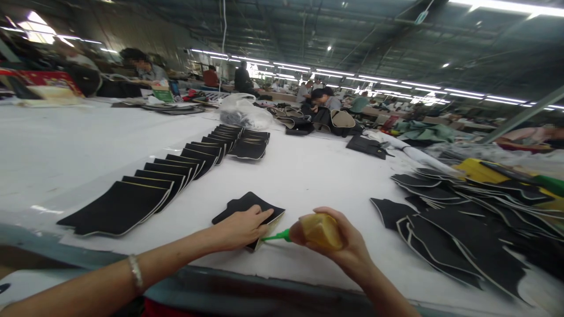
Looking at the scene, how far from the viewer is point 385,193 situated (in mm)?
476

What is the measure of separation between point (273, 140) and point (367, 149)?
569 millimetres

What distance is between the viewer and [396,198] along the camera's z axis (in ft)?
1.516

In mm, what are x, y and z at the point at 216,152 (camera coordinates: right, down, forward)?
(-223, -39, 484)

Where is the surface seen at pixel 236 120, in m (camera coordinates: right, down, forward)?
(-0.265, -0.329, 0.848)

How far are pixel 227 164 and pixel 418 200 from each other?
2.169ft

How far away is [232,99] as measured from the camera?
0.784 metres

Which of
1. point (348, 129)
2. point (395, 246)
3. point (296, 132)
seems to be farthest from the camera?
point (348, 129)

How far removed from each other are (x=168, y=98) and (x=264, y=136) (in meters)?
1.172

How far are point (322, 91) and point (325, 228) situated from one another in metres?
2.110

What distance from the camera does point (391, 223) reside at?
36.3 cm

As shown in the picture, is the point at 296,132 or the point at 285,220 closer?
the point at 285,220

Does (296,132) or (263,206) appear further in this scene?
(296,132)

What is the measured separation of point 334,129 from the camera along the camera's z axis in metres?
0.986

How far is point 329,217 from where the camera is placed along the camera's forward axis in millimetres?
217

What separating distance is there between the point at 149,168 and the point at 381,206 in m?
0.677

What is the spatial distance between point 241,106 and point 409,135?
4.146ft

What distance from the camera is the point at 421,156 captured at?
2.678 feet

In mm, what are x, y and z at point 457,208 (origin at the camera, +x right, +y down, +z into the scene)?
(536, 192, 412)

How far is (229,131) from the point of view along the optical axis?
679 millimetres

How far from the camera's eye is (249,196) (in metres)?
0.356

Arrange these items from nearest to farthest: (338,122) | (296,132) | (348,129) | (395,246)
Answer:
(395,246), (296,132), (348,129), (338,122)
